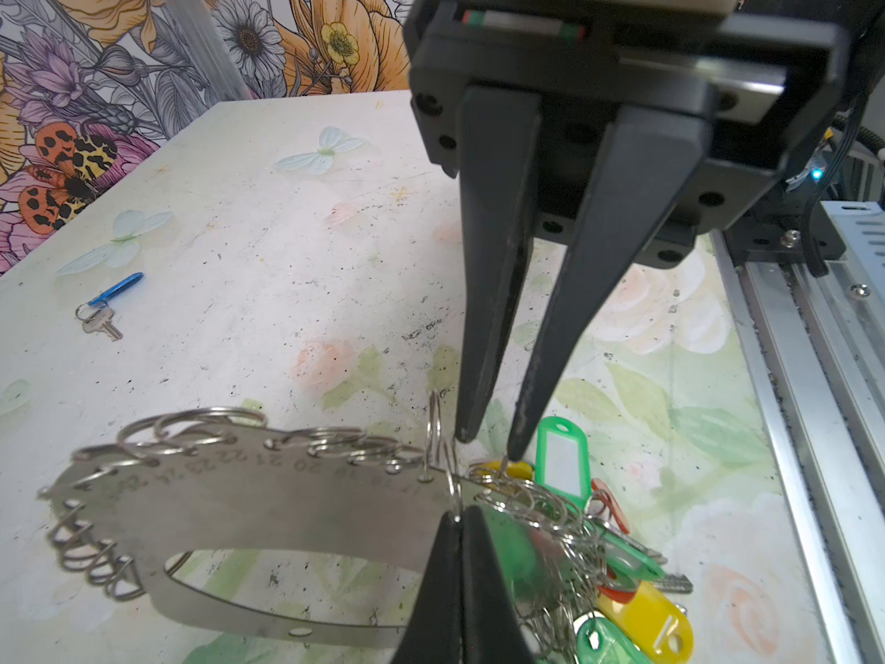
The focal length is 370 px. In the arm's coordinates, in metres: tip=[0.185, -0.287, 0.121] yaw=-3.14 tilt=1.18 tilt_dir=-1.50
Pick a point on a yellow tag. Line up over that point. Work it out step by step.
Yellow tag: at (648, 618)
Where the gripper would land: (498, 595)
Error right in the image ≈ 0.064 m
Error up in the image ≈ -0.010 m
Image right, in the arm's axes = (cos(yaw), sin(yaw)) = (cos(-3.14), sin(-3.14)) = (-1.000, -0.002)
Image up, in the arm's axes = (-sin(yaw), cos(yaw)) = (0.002, -1.000)
Move = error right * image right + error up * image up = 0.064 * (-1.000, -0.002) + (-0.010) * (0.002, -1.000) = (-0.064, 0.010) m
Target = tip + move = (0.185, -0.287) + (-0.064, 0.010) = (0.121, -0.277) m
Distance to move = sqrt((-0.064)^2 + 0.010^2) = 0.065 m
Lined up to begin with (within 0.02 m)? 0.065 >= 0.02, so no
